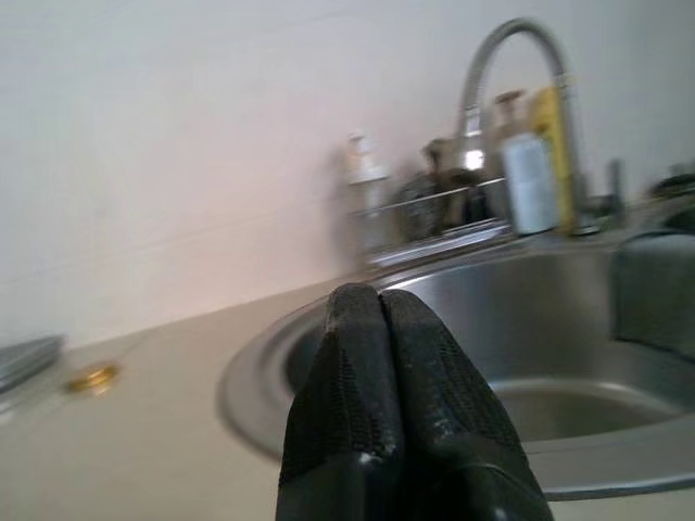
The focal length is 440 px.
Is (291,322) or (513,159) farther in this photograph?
(513,159)

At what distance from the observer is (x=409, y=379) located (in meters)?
0.064

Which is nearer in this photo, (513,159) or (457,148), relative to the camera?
(457,148)

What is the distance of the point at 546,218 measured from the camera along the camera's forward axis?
22.82 inches

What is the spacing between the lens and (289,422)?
0.218 feet

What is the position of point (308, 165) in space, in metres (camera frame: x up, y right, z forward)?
(0.128, -0.058, 0.596)

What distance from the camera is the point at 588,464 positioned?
16.5cm

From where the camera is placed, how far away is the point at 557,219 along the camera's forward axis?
0.581 m

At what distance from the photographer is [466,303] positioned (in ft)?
1.722

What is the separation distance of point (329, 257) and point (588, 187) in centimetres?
33.8

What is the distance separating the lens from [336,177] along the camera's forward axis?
1.978ft

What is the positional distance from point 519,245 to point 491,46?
237 mm

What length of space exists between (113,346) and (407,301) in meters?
0.563

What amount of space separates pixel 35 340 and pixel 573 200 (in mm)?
707

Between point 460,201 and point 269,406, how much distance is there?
37.8 centimetres

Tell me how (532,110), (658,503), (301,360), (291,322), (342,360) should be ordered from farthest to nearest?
(532,110) > (291,322) > (301,360) > (658,503) > (342,360)

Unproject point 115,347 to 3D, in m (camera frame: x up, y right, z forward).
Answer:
(-0.108, -0.290, 0.539)

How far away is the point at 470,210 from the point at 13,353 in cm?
58.7

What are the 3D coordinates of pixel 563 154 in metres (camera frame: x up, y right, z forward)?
(0.130, 0.259, 0.538)

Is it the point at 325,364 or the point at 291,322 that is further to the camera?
the point at 291,322

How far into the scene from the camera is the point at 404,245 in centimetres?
56.8

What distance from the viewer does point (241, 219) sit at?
59.5 cm

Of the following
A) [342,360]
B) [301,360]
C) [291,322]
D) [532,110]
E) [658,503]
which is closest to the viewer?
[342,360]
